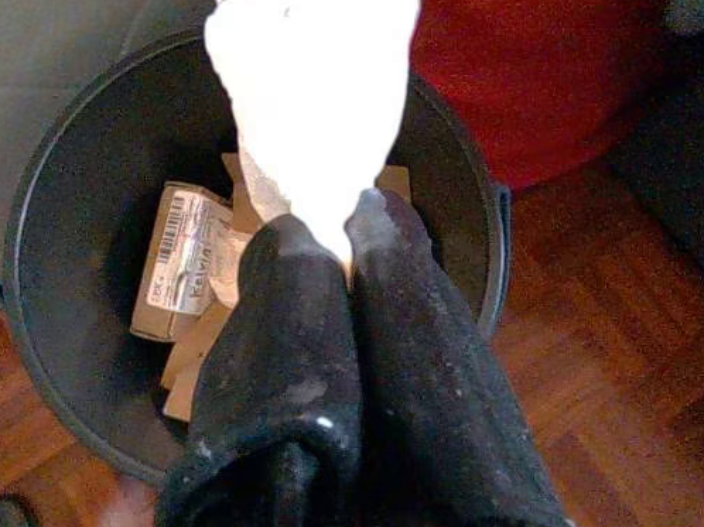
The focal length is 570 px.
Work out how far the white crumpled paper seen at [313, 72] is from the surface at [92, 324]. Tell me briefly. ~35.8 cm
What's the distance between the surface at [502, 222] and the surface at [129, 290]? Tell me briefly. Somewhere around 28.6 cm.
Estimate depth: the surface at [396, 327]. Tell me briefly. Approximately 6.3 cm.
